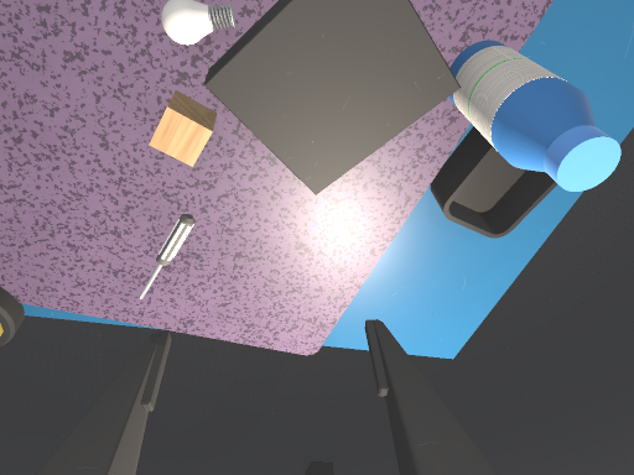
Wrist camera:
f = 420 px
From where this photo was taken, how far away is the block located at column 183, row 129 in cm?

The depth is 27.8 cm.

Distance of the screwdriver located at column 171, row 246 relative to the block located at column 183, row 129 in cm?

About 12.2 cm.

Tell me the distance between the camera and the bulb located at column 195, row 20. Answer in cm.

Maybe 24.6 cm.

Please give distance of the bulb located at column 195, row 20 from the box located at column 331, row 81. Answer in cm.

Close to 8.8 cm.

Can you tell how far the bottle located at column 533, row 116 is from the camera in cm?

Close to 21.8 cm.

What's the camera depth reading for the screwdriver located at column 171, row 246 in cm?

Its depth is about 36.2 cm.

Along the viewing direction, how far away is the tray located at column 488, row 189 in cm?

37.0 cm from the camera.

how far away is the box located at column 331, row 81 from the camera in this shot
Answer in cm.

Roughly 26.5 cm.

